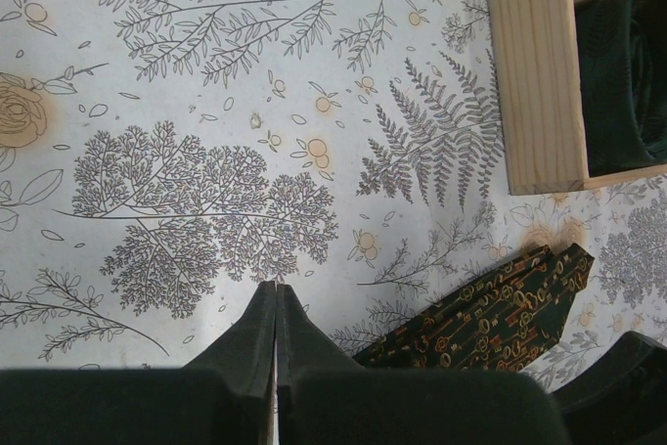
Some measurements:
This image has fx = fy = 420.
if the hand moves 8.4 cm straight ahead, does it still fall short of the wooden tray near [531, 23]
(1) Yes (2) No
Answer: 1
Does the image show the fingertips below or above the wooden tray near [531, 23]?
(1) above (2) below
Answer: 2
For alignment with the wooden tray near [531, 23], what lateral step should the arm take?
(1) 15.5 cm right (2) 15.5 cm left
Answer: 1
